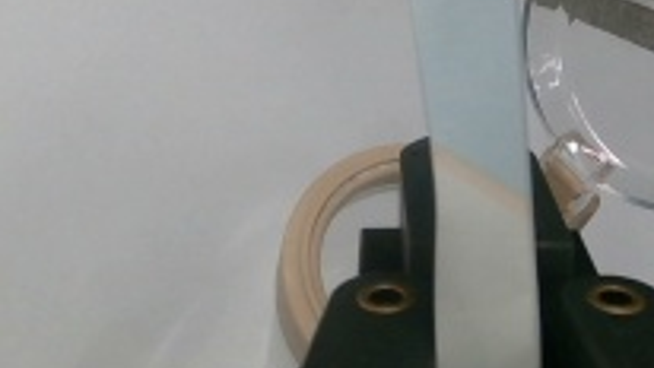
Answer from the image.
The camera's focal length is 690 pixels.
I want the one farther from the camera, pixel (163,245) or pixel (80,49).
Pixel (80,49) is the farther one.

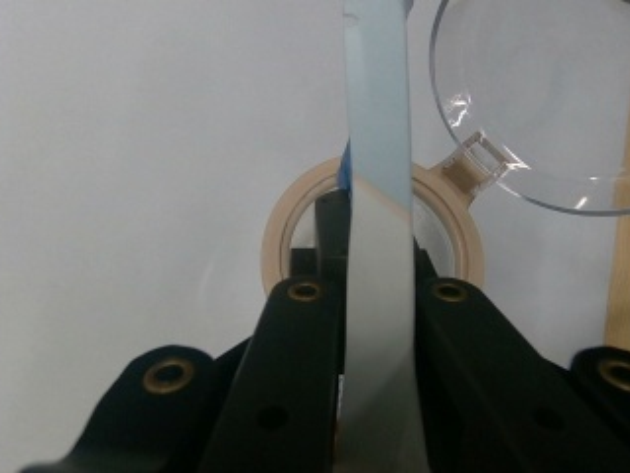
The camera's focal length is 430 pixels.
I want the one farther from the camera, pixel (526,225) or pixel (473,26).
Pixel (526,225) is the farther one.

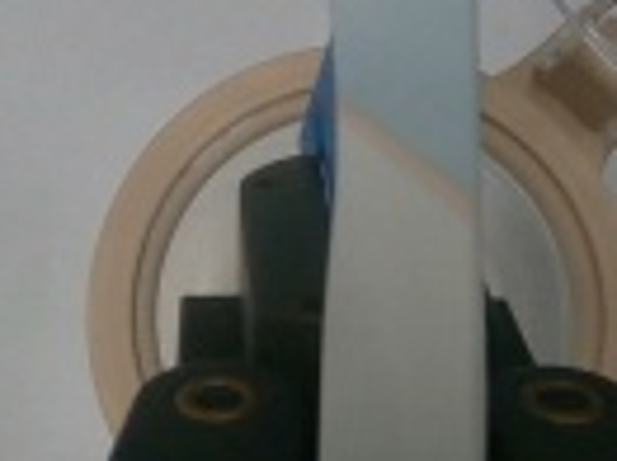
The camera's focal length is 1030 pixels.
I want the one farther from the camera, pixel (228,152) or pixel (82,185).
Pixel (82,185) is the farther one.

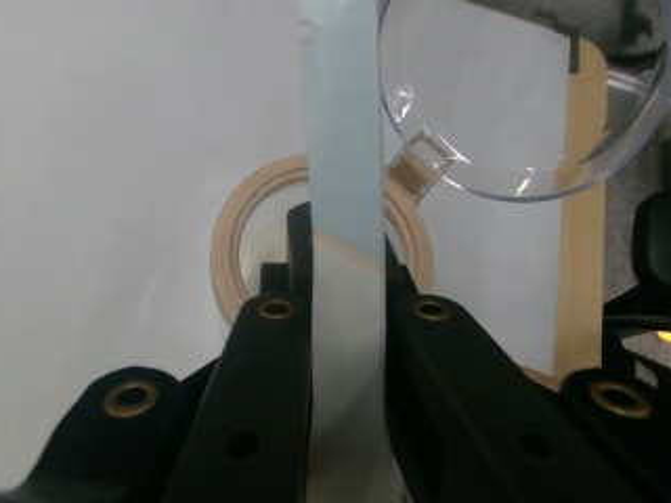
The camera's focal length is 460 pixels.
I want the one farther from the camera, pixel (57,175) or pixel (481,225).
Pixel (481,225) is the farther one.

